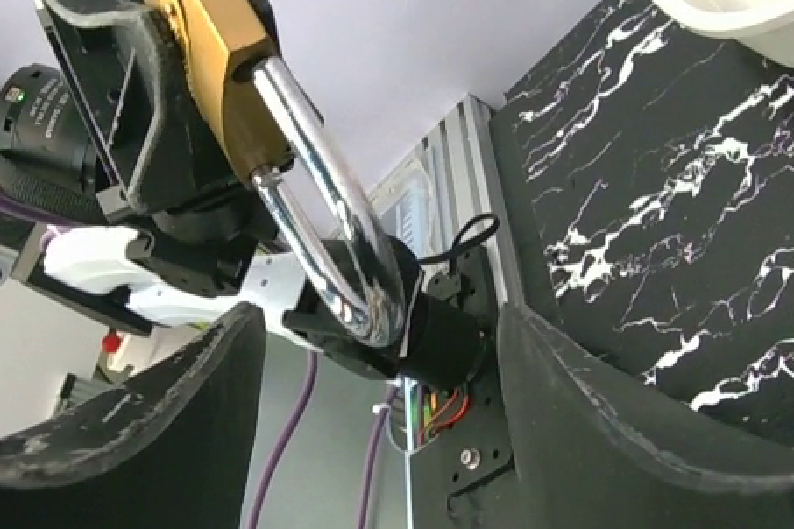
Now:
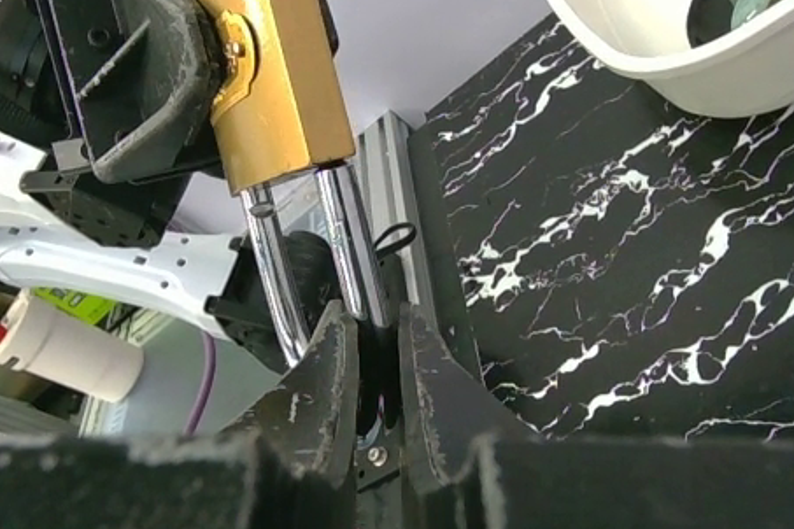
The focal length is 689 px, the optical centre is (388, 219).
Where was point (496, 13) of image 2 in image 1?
out of view
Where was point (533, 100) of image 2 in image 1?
[616, 70]
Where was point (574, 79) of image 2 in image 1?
[659, 42]
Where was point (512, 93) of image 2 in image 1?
[593, 64]
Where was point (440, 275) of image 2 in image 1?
[528, 266]
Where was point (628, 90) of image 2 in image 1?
[720, 48]
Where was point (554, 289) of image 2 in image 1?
[648, 276]
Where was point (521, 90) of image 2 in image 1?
[602, 59]
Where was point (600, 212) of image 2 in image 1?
[695, 188]
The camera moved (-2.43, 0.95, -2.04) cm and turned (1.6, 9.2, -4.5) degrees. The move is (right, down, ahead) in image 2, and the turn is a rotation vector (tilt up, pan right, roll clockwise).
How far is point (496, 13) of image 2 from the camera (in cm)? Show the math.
In image 1: out of view, so can't triangulate
Estimated depth ≈ 68.8 cm
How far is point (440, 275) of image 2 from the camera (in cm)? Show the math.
In image 1: (528, 266)
Lens distortion: small
Without the rotation = (528, 266) rotated by (-1.6, -9.2, 4.5) degrees = (411, 291)
Parallax in x = 411 - 440 = -29 px
Pixels from centre = 411 - 388 = 23 px
Depth = (focal length × move right - pixels from centre × move ahead) / parallax = (689 × (-2.43) - 23 × (-2.04)) / (-29) = (-1674.27 - (-46.92)) / (-29) = -1627.35 / (-29) = 56.1 cm
